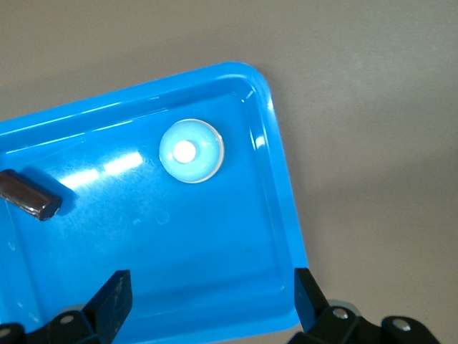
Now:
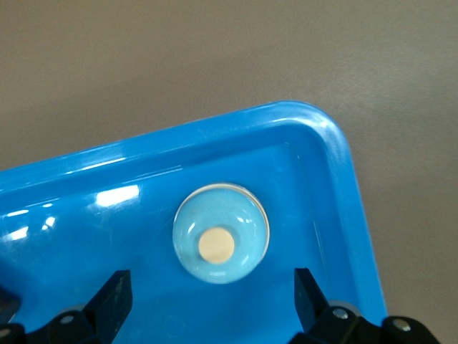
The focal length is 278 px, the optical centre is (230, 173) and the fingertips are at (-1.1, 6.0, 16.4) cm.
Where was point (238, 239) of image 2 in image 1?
[199, 149]
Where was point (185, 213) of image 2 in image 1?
[166, 134]
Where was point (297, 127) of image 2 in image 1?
[238, 80]
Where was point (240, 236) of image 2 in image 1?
[200, 148]
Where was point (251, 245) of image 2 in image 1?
[208, 155]
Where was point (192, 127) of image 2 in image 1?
[170, 79]
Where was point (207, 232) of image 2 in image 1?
[179, 143]
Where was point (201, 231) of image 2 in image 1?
[175, 144]
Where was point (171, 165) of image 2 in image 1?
[158, 107]
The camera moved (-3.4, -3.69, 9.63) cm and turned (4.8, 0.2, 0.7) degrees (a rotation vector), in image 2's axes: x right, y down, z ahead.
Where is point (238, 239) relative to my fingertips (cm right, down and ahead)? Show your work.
Same point in image 1: (199, 149)
Lens distortion: small
Corrected for the turn = (199, 149) rotated by (-4.8, -0.2, -0.7) degrees = (198, 173)
Disparity in y = 173 - 239 = -66 px
Pixels from centre = 173 - 173 = 0 px
Depth = (focal length * move down - pixels from centre * move ahead) / disparity = (278 * (-3.69) - 0 * 9.63) / (-66) = (-1025.82 - 0) / (-66) = -1025.82 / (-66) = 15.5 cm
Right of the camera = (x - centre x) * depth / focal length = (238 - 230) * 15.5 / 278 = 0.4 cm
Down from the camera = (y - centre y) * depth / focal length = (239 - 173) * 15.5 / 278 = 3.7 cm
Offset = (right, down, depth) - fingertips = (0.4, 3.7, 15.5) - (-1.1, 6.0, 16.4) = (1.5, -2.3, -0.9) cm
Between the fingers? no
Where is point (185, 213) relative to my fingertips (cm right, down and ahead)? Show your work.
Same point in image 1: (166, 134)
Lens distortion: small
Corrected for the turn = (166, 134) rotated by (-4.8, -0.2, -0.7) degrees = (165, 158)
Disparity in y = 158 - 213 = -55 px
Pixels from centre = 158 - 173 = -15 px
Depth = (focal length * move down - pixels from centre * move ahead) / disparity = (278 * (-3.69) - (-15) * 9.63) / (-55) = (-1025.82 - (-144.45)) / (-55) = -881.37 / (-55) = 16.0 cm
Right of the camera = (x - centre x) * depth / focal length = (185 - 230) * 16.0 / 278 = -2.6 cm
Down from the camera = (y - centre y) * depth / focal length = (213 - 173) * 16.0 / 278 = 2.3 cm
Offset = (right, down, depth) - fingertips = (-2.6, 2.3, 16.0) - (-1.1, 6.0, 16.4) = (-1.5, -3.7, -0.4) cm
Between the fingers? no
